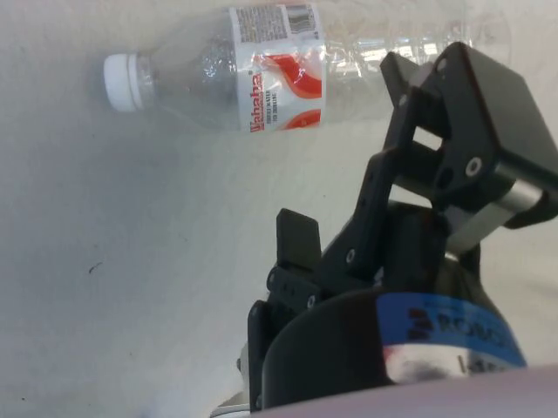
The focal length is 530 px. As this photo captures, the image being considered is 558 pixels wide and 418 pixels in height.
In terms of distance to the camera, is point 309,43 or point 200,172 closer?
point 309,43

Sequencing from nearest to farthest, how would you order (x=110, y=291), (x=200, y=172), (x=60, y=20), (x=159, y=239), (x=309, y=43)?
1. (x=309, y=43)
2. (x=60, y=20)
3. (x=200, y=172)
4. (x=159, y=239)
5. (x=110, y=291)

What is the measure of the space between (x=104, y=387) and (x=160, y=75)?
385 mm

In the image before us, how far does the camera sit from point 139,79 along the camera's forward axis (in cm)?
29.4

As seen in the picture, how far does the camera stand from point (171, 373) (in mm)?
556

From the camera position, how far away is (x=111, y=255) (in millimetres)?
434

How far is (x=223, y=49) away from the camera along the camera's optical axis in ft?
0.92

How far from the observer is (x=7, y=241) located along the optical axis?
0.41 m

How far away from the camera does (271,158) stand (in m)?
0.39

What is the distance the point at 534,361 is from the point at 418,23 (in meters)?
0.50

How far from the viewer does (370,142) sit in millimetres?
393

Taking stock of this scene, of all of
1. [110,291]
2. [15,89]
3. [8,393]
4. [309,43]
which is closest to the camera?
[309,43]

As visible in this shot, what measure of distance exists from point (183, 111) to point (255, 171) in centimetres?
10.1

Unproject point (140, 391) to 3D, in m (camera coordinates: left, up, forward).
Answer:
(0.149, -0.185, 0.570)

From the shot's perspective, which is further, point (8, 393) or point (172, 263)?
point (8, 393)

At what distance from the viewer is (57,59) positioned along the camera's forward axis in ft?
1.05

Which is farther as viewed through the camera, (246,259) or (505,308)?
(505,308)

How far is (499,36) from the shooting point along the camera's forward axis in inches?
11.48

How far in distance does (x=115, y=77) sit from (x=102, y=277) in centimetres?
21.0

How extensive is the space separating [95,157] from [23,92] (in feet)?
0.20

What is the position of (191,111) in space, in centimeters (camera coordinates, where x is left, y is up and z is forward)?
(5.1, 6.1, 30.4)

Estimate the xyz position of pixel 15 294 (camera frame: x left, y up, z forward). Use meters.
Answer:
(0.222, -0.064, 0.448)

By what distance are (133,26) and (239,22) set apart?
7.0cm
